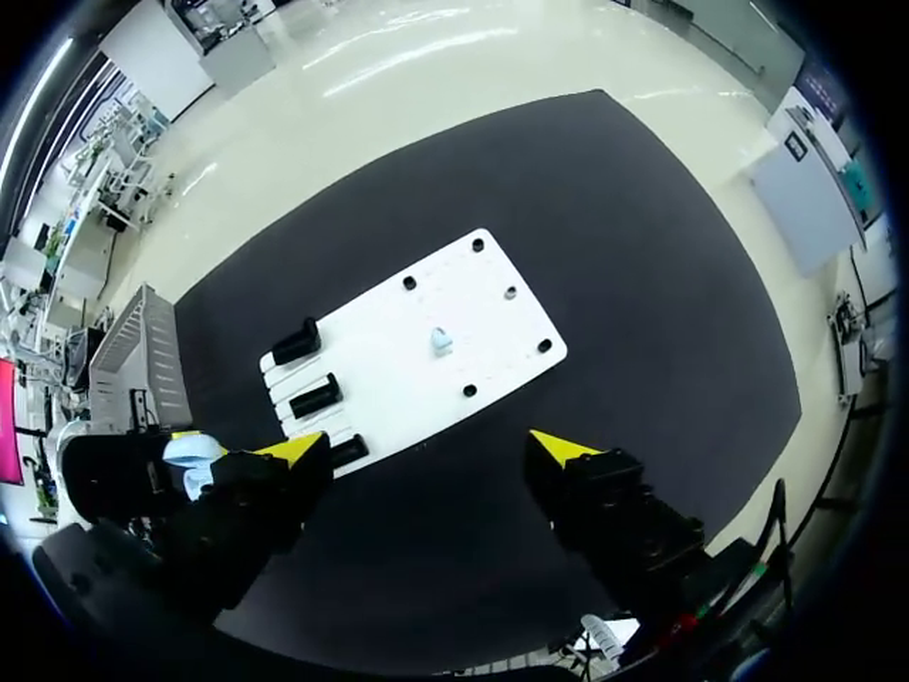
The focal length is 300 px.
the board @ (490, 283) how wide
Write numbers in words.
sixteen centimetres

